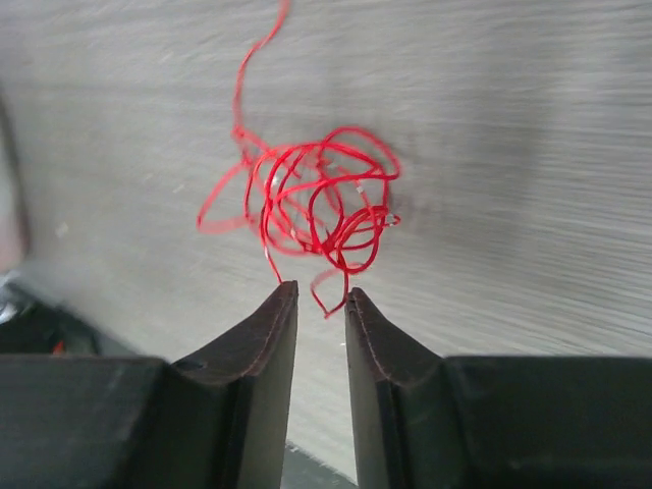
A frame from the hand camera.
Query: How distant is point 273,425 from point 414,250 in inches? Answer in a sentence.
Result: My estimate is 4.5 inches.
Query: how far between point 179,161 and point 305,232
Measure in inches. Tell me briefly.
Result: 4.0 inches or so.
Query: From the camera's point of view, which is nearer: point 273,425 or point 414,250? Answer in a sentence.
Result: Point 273,425 is nearer.
Query: Please tell me the depth of point 390,42 as seen from the camera. Measure in inches. Tell me briefly.
Result: Maybe 6.1 inches.
Query: Find which of point 64,68 and point 179,161 lies farther from the camera. Answer in a sentence.
Result: Point 64,68 sits farther back.
Query: How far back from the lens is point 305,232 in inches? Tell me briefly.
Result: Maybe 8.3 inches.
Query: Estimate the camera's range to point 417,240. Measure in inches. Tell me briefly.
Result: Approximately 7.0 inches.
